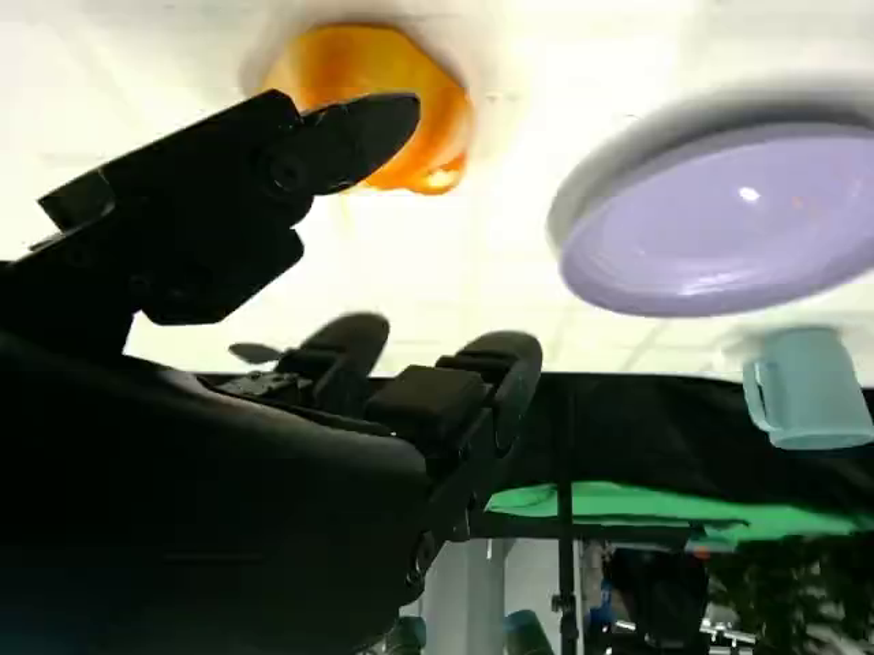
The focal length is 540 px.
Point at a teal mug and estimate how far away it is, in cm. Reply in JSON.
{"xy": [802, 395], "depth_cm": 45.7}
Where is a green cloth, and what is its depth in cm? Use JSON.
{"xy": [605, 504], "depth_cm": 96.3}
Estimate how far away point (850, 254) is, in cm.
32.7
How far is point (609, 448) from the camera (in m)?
0.903
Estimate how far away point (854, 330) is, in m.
0.468
